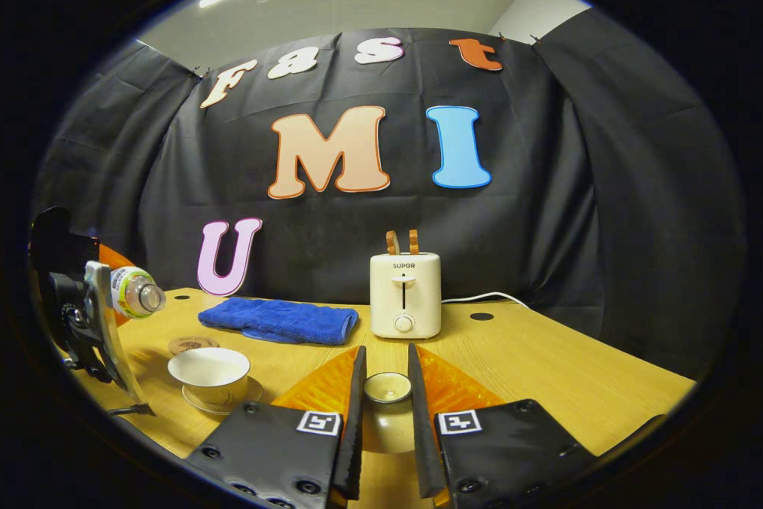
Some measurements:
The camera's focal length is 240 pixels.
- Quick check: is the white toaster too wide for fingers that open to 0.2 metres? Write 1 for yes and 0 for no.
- 0
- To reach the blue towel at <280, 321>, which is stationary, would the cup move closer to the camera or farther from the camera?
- farther
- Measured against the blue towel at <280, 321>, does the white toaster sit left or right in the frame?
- right
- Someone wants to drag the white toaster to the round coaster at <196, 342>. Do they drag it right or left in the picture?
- left
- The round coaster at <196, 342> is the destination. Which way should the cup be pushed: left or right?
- left
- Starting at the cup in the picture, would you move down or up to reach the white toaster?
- up
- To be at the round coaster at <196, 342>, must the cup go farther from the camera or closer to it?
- farther
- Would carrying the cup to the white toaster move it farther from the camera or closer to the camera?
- farther
